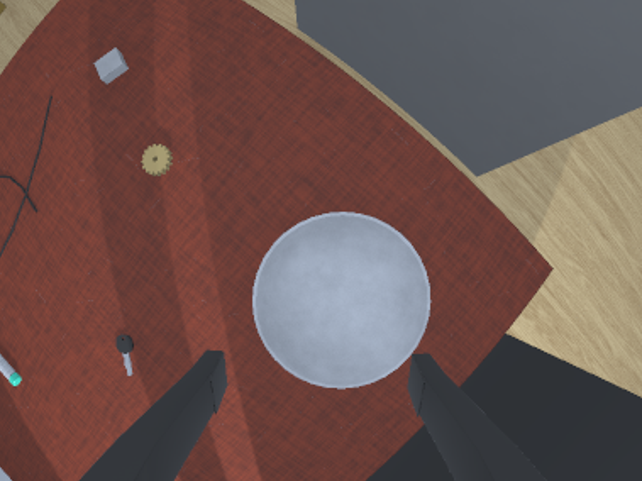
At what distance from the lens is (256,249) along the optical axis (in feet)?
1.232

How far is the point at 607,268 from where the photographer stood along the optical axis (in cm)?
111.4

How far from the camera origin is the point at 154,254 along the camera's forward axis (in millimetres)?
374

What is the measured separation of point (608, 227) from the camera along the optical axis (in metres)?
1.116

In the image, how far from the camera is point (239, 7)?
0.380 metres

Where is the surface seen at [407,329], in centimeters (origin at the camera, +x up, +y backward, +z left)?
(-8.2, -34.5, -8.1)

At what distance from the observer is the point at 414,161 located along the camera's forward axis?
378 millimetres

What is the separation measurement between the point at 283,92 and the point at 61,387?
0.433 metres

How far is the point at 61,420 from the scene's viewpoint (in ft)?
1.213

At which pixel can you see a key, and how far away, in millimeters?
(126, 349), 369 millimeters

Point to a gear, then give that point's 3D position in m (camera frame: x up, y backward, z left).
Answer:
(156, 160), at (0.086, -0.376, 0.174)

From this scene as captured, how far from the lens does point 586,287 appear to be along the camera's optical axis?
111.2 centimetres

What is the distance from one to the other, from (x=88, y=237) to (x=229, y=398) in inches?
9.28

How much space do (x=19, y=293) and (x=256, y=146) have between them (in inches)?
13.73

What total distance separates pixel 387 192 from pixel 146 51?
0.318m

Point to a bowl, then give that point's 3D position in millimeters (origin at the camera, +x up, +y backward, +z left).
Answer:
(341, 300), at (-59, -371, -20)

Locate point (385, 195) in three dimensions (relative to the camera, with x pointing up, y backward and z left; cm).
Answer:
(4.5, -37.7, -6.4)

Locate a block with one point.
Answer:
(110, 65)
